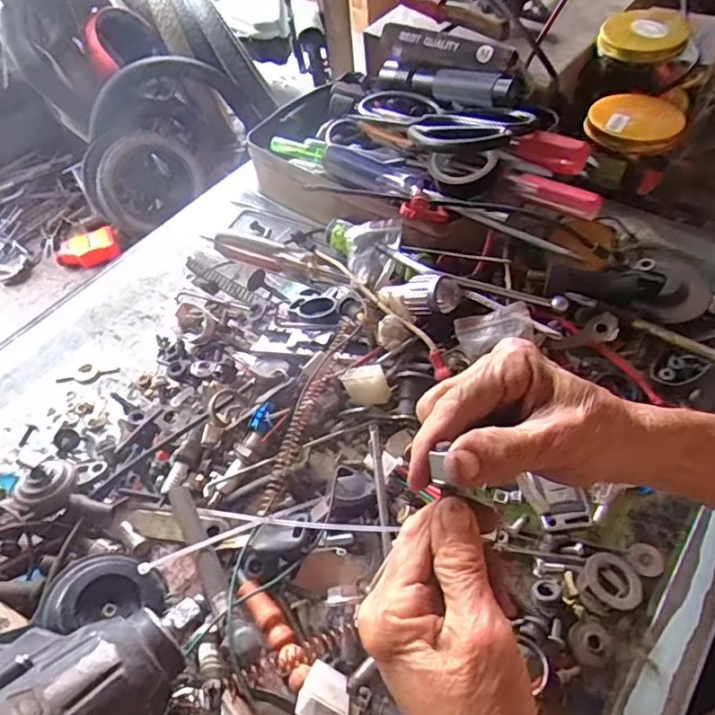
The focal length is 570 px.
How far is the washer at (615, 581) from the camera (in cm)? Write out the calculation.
Opposite edges: (582, 580), (641, 580)
True size ≈ 3.5 cm
Size in pixels = 641 - 582 = 59 px
Distance = focal length · true size / size in pixels = 570 · 3.5 / 59 = 33.8 cm
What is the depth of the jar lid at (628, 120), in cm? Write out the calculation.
Opposite edges: (583, 124), (686, 124)
True size ≈ 9.7 cm
Size in pixels = 686 - 583 = 103 px
Distance = focal length · true size / size in pixels = 570 · 9.7 / 103 = 53.7 cm
